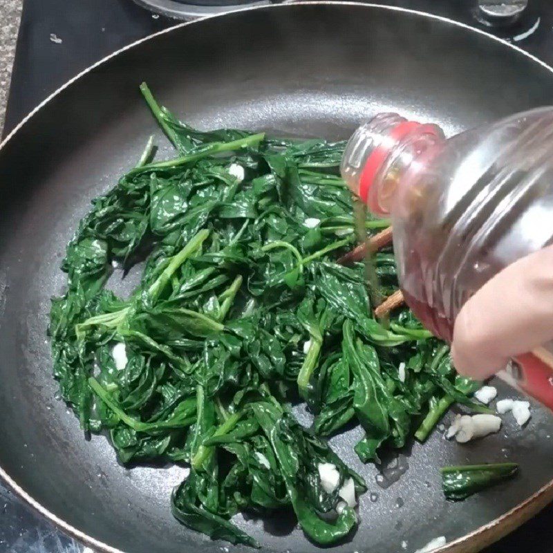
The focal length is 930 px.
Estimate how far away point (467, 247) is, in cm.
29.3
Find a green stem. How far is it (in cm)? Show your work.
Pixel: (201, 153)
Endpoints: (128, 174), (263, 135)
Size in the image = sqrt((263 - 128)^2 + (174 - 135)^2) = 141 px
Actual size ≈ 6.2 cm
Distance = focal length * actual size / size in the image = 930 * 6.2 / 141 = 40.9 cm
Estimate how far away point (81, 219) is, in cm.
40.1
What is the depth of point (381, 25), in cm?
40.9
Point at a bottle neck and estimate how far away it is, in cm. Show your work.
Pixel: (385, 157)
Endpoints: (354, 192), (415, 122)
Size in the image = sqrt((415 - 354)^2 + (192 - 122)^2) = 93 px
Actual size ≈ 3.1 cm
Distance = focal length * actual size / size in the image = 930 * 3.1 / 93 = 31.0 cm
